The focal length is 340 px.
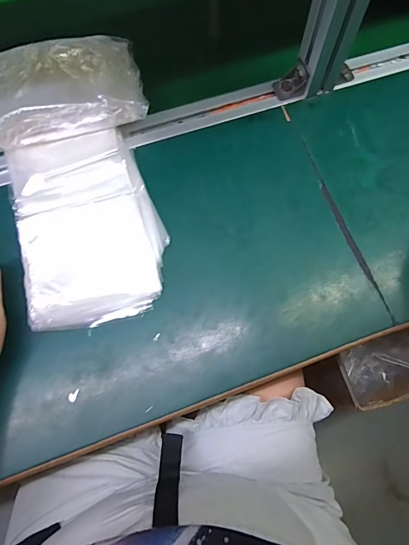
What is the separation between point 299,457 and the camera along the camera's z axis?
439mm

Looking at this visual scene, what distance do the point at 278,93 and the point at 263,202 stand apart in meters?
0.15

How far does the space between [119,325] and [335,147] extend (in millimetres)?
322

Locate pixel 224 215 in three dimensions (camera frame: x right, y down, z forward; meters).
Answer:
(0.024, -0.066, 0.384)

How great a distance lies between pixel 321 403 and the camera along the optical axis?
47.4 centimetres

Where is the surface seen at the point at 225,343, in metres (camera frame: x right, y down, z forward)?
(0.022, 0.071, 0.345)

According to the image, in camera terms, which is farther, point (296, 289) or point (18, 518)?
point (18, 518)

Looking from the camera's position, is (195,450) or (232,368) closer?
(232,368)

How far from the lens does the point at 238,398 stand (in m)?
0.44

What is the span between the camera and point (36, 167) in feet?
1.26

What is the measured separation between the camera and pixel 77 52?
399 millimetres

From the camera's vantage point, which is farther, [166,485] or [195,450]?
[195,450]

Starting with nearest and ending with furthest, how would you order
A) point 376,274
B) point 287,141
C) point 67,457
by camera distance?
point 67,457, point 376,274, point 287,141

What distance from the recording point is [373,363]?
82.7cm

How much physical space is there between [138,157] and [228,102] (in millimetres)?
144

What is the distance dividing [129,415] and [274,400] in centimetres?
18.6

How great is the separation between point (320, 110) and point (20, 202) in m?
0.37

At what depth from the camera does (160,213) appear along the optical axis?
37.7cm

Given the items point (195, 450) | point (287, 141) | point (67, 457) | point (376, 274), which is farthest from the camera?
point (195, 450)

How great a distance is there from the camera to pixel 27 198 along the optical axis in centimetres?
37.2

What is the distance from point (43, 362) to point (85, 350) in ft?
0.13

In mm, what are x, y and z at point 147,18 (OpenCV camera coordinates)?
(-97, -434, 568)

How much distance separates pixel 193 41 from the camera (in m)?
0.64
